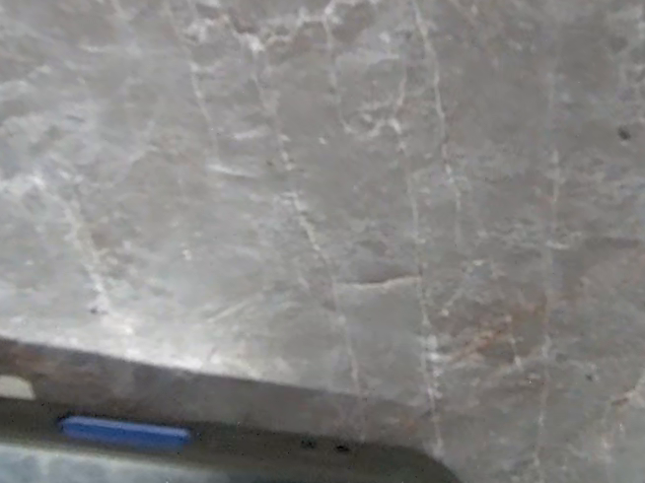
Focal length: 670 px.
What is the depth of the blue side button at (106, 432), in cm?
9.9
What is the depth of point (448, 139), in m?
0.092
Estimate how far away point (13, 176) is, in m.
0.093
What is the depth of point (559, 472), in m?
0.102
